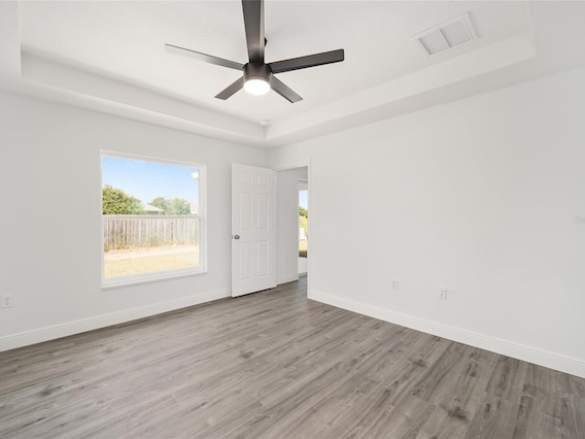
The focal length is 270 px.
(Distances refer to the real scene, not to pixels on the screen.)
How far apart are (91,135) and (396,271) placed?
4058mm

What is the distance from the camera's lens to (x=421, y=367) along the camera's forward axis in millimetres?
2494

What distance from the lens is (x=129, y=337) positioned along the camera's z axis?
296 cm

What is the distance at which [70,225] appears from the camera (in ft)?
9.87

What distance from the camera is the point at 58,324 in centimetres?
291

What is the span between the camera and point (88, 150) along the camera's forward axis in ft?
10.2

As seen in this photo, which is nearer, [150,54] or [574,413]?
[574,413]

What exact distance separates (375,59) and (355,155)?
144cm

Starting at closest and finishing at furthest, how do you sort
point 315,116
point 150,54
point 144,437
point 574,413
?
point 144,437, point 574,413, point 150,54, point 315,116

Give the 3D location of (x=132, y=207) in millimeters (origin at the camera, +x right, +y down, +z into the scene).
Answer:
(-2159, -159, 3598)

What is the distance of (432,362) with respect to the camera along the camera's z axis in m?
2.59

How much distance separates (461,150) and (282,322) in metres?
2.84

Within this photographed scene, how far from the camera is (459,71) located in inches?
102

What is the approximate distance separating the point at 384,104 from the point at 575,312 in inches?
102

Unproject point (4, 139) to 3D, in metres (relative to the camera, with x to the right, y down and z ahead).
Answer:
(-2.88, -0.80, 2.62)

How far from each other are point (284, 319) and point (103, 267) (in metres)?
2.35

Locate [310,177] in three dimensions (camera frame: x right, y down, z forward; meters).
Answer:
(0.29, -0.68, 4.47)

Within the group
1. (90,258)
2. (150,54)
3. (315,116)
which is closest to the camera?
(150,54)

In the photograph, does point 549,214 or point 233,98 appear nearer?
point 549,214

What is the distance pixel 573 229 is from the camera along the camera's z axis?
8.02 feet

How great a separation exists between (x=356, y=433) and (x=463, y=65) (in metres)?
3.10

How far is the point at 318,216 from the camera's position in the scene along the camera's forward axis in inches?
172

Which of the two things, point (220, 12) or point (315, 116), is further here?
point (315, 116)
